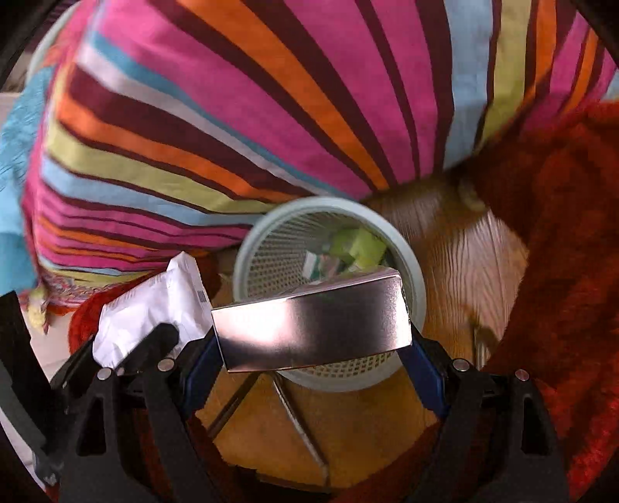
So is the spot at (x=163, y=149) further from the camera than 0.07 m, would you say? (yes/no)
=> Yes.
